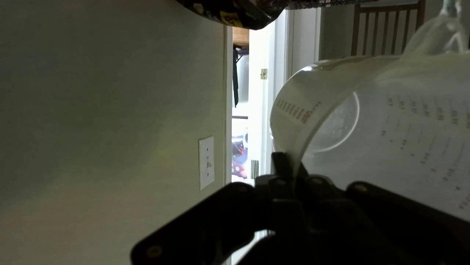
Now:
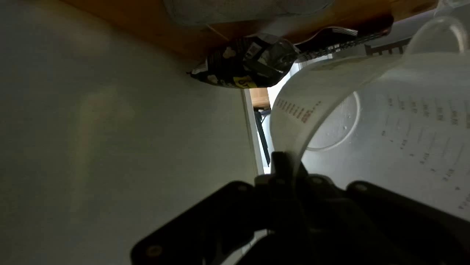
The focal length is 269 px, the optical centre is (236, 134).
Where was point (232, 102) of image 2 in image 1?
[212, 37]
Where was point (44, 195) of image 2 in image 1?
[13, 98]
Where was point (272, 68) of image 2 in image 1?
[261, 10]
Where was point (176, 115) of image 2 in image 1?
[154, 40]
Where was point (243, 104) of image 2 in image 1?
[224, 40]
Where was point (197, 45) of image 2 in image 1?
out of view
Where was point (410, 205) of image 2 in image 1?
on the gripper
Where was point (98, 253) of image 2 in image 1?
[66, 162]
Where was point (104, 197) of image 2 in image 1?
[75, 110]
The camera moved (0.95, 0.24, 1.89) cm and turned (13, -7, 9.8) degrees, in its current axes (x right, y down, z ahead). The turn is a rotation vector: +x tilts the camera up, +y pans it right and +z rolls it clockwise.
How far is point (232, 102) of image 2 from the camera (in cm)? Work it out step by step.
Same point in image 1: (212, 37)
Lens distortion: small
With the camera's turn undone = (212, 37) rotated by (-13, 7, -9.8) degrees = (235, 104)
Disparity in x = 235 - 232 = 3 px, too small to triangulate
Estimated depth: about 63.3 cm
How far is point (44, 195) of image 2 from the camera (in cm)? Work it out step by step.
Same point in image 1: (13, 98)
Lens distortion: small
With the camera's turn undone = (13, 98) rotated by (-13, 7, -9.8) degrees = (64, 193)
Disparity in x = 64 - 44 = 20 px
Pixels from centre = 64 - 236 = -172 px
Depth = (focal length * move right - pixels from centre * move ahead) / disparity = (269 * 0.95 - (-172) * 1.89) / 20 = (255.55 - (-325.08)) / 20 = 580.63 / 20 = 29.0 cm
